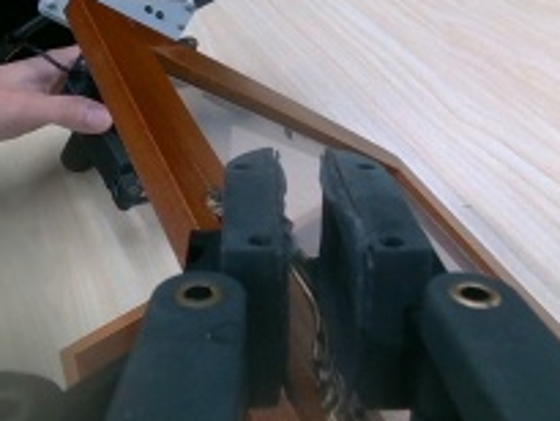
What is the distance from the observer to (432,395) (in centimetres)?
7.6

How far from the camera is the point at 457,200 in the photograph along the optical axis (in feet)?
1.201

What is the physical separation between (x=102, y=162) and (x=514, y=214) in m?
0.249

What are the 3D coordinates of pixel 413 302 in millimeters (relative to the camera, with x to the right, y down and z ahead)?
(18, 12, 81)

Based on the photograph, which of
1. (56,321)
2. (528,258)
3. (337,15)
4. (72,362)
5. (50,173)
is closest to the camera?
(72,362)

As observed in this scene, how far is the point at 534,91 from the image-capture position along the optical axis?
40.4 centimetres

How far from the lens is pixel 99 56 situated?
0.682 ft

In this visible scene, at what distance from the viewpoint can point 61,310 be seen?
38.5 cm

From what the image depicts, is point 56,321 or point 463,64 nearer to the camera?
point 56,321

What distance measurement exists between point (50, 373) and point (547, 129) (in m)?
0.344

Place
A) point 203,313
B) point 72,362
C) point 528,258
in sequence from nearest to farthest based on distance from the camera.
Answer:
point 203,313
point 72,362
point 528,258

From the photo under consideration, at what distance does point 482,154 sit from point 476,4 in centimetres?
15.8

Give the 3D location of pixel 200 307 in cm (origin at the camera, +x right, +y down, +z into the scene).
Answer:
(-0.9, 1.1, 6.9)

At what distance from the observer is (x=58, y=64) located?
14.17 inches

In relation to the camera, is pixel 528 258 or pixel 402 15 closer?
pixel 528 258

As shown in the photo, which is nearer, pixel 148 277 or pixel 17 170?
pixel 148 277

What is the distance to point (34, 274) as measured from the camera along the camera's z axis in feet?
1.337

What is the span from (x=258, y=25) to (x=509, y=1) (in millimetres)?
208

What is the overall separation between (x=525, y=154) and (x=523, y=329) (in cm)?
33.7

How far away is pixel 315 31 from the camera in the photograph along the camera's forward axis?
19.57 inches

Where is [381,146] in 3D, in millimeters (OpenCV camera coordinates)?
(68, -44, 406)

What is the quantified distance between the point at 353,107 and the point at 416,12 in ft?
0.376

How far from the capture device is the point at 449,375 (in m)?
0.068
